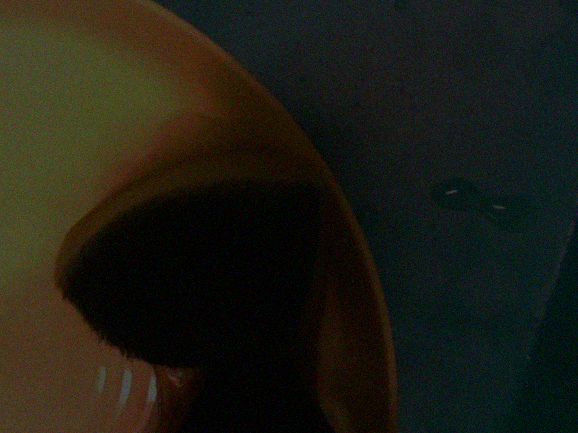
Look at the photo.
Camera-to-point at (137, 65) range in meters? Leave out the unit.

0.098

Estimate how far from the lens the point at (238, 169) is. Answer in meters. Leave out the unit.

0.097

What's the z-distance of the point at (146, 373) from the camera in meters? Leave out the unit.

0.108

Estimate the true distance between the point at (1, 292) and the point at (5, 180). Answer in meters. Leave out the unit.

0.030

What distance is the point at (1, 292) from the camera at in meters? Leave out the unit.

0.105

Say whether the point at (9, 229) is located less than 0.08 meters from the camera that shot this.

No

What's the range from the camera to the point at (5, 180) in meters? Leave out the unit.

0.101

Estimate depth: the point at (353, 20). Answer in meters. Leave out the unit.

0.099

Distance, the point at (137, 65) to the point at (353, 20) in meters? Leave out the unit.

0.051

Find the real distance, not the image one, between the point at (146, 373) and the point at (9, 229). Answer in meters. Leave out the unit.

0.051

